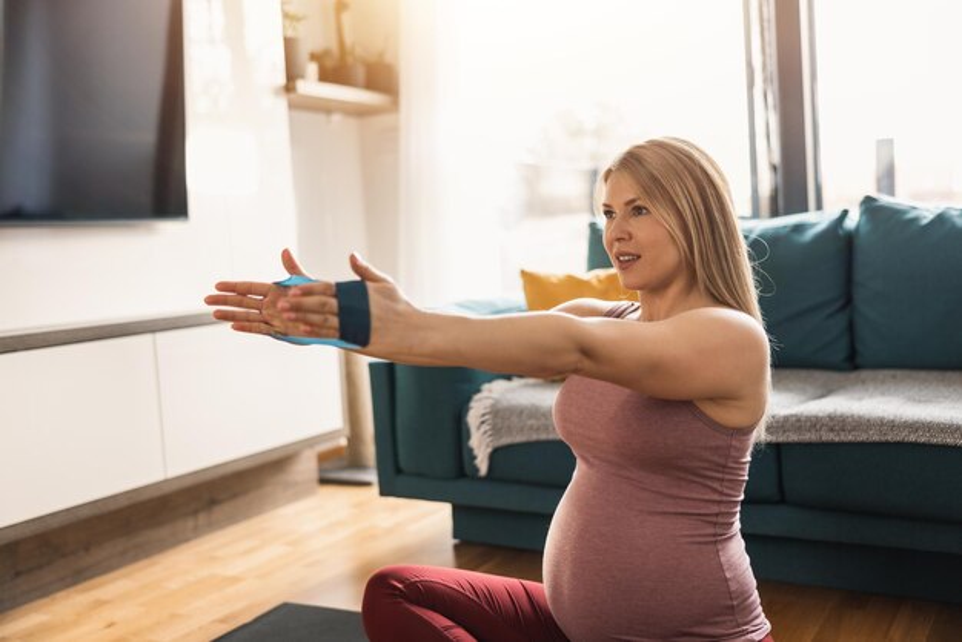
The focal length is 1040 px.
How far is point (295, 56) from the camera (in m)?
3.857
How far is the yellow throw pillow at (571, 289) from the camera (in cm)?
311.7
